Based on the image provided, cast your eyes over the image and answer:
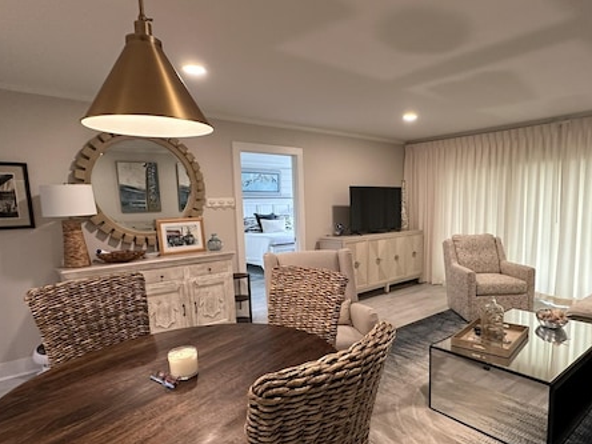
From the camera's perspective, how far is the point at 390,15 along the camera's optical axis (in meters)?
1.94

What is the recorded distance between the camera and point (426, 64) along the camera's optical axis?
2593 millimetres

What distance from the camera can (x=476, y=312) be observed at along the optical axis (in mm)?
3582

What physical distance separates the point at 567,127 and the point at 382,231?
2.65 meters

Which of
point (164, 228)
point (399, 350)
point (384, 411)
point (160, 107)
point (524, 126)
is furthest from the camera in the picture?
point (524, 126)

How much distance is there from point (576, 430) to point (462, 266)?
230cm

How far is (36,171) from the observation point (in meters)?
3.35

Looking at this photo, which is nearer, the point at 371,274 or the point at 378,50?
the point at 378,50

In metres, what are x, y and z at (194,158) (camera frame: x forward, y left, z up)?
(3.99, 0.99, 0.62)

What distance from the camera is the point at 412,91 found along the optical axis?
3.21 m

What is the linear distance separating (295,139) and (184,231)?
1.81m

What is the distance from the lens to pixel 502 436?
1847mm

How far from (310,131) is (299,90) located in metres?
1.65

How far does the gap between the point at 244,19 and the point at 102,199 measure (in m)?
2.27

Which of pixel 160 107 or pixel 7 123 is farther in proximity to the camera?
pixel 7 123

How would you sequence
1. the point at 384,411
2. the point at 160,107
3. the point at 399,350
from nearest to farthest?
the point at 160,107, the point at 384,411, the point at 399,350

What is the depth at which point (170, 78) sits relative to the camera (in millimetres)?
1267

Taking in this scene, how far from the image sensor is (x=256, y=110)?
3.97 m

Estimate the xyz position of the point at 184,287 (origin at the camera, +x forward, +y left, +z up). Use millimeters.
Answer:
(3502, 982, -613)

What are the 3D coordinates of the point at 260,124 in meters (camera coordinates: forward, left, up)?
(4.47, 0.36, 1.09)

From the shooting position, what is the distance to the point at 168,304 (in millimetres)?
3409

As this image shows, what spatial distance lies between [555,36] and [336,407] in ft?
8.09

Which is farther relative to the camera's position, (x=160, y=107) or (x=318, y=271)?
(x=318, y=271)
